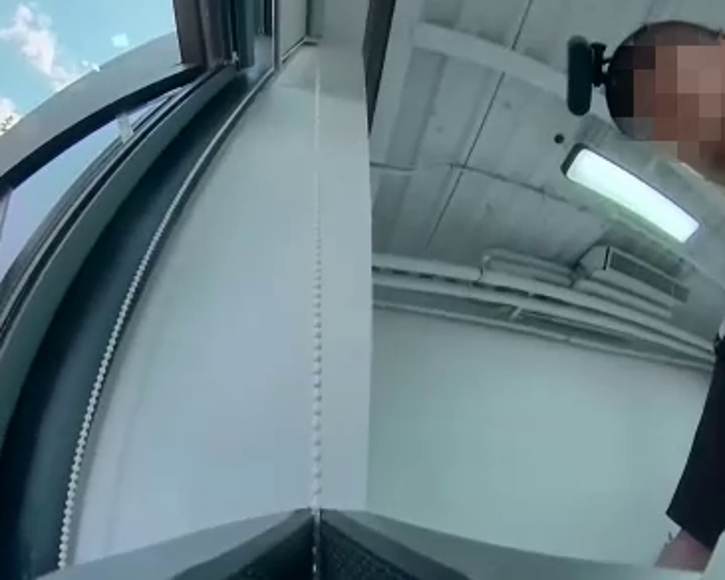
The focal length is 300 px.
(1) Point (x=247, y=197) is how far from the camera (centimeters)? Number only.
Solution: 35.5
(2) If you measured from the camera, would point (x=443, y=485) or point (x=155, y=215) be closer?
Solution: point (x=155, y=215)
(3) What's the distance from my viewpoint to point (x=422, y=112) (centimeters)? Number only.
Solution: 148.3
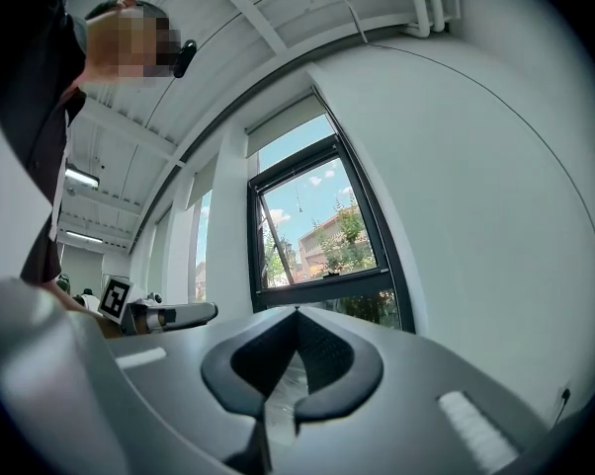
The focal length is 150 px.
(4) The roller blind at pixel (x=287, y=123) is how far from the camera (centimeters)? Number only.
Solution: 95.7
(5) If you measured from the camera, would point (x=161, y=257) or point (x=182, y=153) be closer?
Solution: point (x=182, y=153)
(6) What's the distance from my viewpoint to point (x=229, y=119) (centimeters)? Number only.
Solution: 108.8
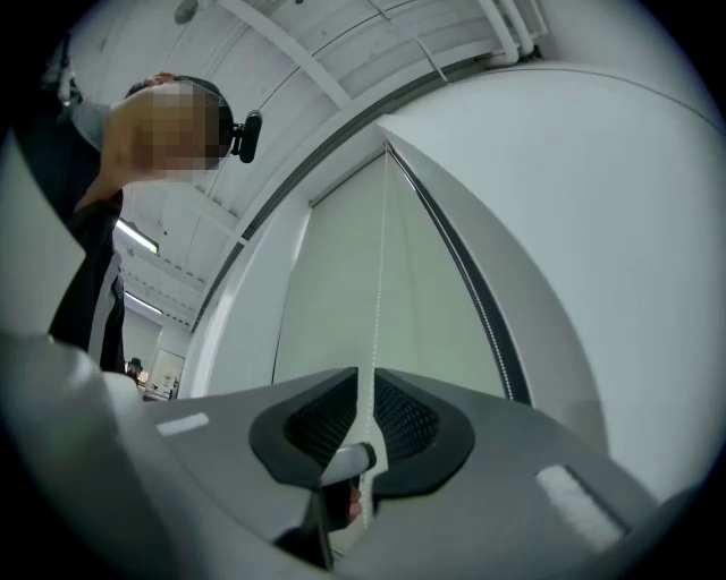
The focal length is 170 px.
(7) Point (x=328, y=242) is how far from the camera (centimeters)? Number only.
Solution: 76.9
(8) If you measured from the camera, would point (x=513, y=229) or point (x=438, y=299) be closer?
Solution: point (x=513, y=229)
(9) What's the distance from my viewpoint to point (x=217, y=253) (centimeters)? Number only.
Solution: 177.3
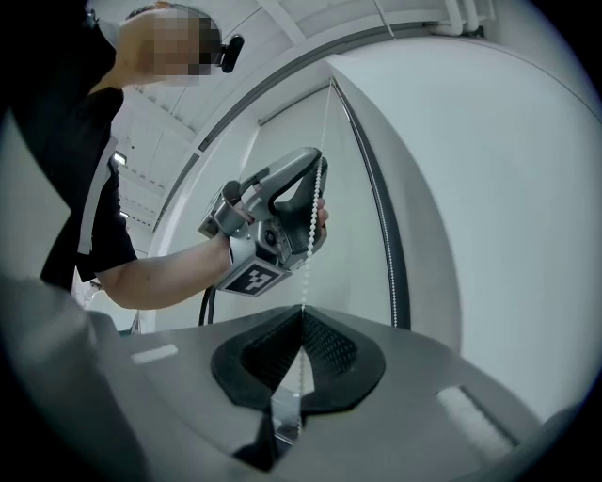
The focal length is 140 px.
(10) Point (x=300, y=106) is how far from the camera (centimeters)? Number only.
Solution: 78.9
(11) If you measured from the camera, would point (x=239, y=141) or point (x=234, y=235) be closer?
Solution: point (x=234, y=235)
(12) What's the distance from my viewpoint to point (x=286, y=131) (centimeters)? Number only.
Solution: 72.6
